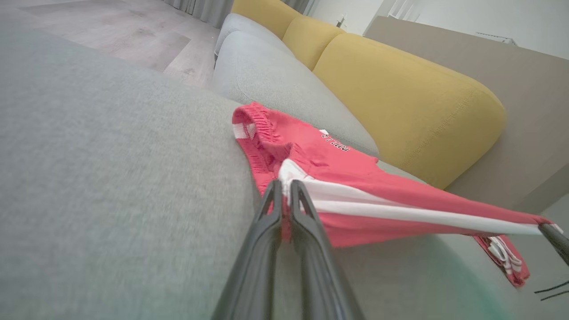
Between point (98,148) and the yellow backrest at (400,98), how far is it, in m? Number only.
0.906
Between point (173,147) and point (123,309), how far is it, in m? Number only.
0.127
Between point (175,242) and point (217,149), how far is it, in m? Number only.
0.107
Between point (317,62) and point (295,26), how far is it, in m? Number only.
0.937
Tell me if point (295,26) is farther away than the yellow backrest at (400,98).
yes
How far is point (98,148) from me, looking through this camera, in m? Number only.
0.153
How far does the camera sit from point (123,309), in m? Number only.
0.100
